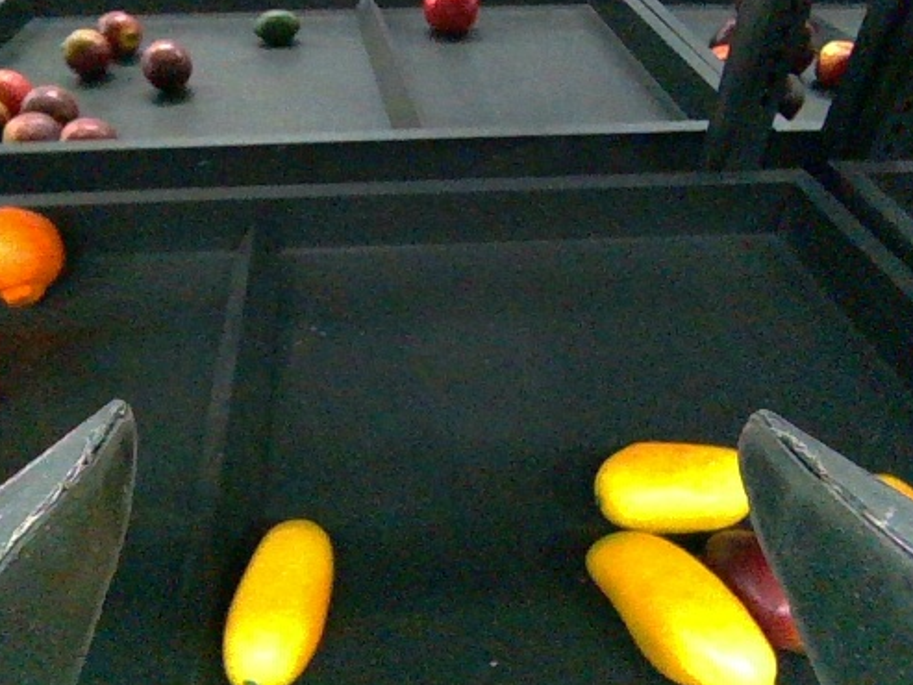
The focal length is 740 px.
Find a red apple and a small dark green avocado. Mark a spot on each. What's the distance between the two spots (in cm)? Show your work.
Red apple: at (450, 4), depth ≈ 135.1 cm
Small dark green avocado: at (278, 28), depth ≈ 134.2 cm
Difference in the image plane ≈ 31.8 cm
Depth difference = 135.1 − 134.2 = 0.9 cm
Distance = √(difference in the image plane² + depth difference²) = √(31.8² + 0.9²) = 31.8 cm
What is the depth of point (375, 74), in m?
1.226
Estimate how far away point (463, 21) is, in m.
1.365
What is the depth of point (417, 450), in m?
0.607
